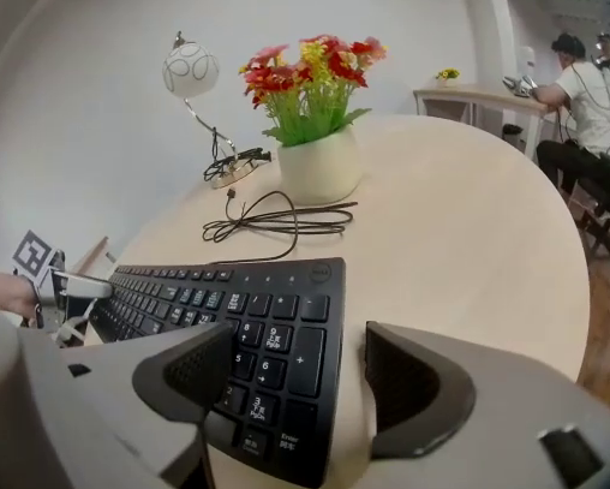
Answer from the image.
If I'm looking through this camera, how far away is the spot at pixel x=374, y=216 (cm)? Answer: 17.5 centimeters
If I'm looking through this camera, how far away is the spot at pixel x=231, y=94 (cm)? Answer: 82.3 centimeters
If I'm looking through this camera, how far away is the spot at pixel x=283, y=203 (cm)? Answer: 26.7 centimeters
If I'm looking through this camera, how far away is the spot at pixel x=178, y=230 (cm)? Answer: 34.4 centimeters
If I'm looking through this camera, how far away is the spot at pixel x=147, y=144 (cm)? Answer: 81.0 centimeters
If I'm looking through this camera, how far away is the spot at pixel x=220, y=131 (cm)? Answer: 93.9 centimeters
